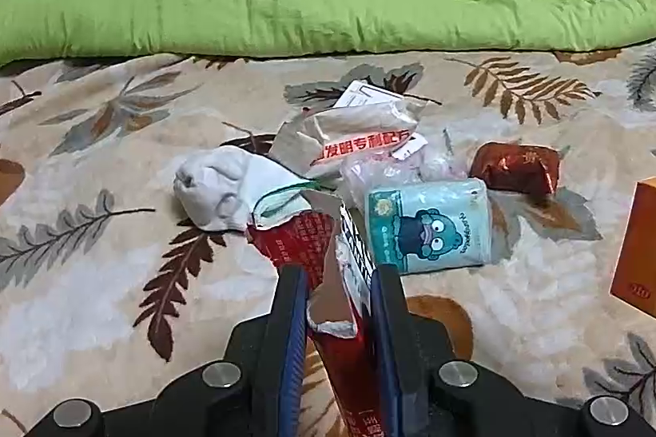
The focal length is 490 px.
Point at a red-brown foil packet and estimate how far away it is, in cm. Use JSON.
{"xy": [515, 166], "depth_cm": 35.4}
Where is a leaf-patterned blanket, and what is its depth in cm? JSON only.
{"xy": [21, 323], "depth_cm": 25.7}
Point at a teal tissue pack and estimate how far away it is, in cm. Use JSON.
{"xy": [433, 228], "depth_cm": 29.5}
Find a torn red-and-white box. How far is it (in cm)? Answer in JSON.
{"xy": [347, 323], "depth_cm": 10.3}
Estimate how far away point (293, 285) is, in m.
0.11
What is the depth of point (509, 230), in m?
0.33
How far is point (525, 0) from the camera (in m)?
0.60
